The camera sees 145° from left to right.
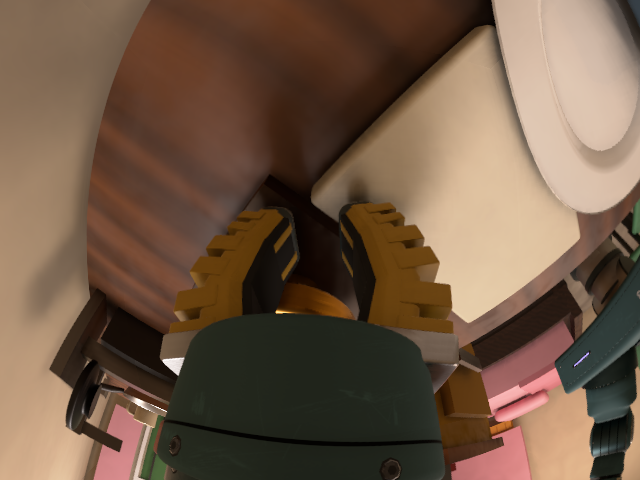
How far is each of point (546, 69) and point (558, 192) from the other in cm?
7.1

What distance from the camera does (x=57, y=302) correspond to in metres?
0.237

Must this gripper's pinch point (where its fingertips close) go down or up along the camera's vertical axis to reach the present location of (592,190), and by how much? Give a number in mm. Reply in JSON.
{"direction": "up", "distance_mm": 35}

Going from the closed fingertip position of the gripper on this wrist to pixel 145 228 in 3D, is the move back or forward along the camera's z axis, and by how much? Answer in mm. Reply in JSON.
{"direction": "forward", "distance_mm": 42}

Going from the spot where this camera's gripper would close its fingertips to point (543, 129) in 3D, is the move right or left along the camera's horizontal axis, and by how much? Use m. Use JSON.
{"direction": "right", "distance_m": 0.114}

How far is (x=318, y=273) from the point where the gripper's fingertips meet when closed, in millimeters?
46

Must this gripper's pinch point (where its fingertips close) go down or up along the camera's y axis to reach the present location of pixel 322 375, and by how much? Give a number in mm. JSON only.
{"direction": "down", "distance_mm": 19}

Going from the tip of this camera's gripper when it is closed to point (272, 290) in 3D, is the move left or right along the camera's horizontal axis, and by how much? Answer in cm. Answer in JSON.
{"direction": "left", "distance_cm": 1.8}

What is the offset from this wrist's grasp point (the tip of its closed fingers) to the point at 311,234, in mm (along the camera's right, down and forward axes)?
(-3, -5, 23)

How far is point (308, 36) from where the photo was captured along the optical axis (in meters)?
0.090

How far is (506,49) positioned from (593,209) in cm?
13.4

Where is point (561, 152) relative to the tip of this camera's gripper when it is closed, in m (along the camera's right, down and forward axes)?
(0.135, -0.051, -0.030)

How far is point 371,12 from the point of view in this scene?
0.265 feet

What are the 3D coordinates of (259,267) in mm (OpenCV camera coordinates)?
(-22, 10, 89)

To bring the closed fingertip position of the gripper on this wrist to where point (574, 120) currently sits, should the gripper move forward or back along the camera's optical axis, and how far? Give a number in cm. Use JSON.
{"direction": "back", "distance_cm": 3.4}

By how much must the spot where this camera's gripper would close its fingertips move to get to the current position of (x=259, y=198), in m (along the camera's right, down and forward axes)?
(-0.030, -0.024, 0.010)

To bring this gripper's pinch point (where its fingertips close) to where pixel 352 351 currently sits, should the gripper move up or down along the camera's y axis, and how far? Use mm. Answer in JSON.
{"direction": "down", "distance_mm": 17}

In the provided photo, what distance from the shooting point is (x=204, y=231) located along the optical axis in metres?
0.160

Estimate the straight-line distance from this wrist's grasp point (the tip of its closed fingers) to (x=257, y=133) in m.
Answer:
0.065

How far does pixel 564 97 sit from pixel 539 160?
0.050 m
